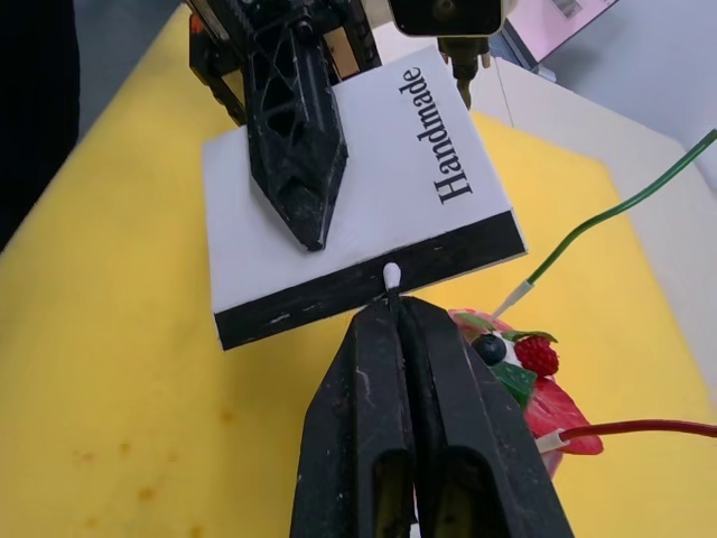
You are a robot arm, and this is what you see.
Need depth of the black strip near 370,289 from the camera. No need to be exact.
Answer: 5 inches
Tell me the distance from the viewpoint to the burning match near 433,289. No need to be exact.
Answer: can't see any burning match
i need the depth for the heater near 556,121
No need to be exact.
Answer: heater not found
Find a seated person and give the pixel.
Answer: not in the image
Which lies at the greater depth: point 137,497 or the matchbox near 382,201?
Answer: point 137,497
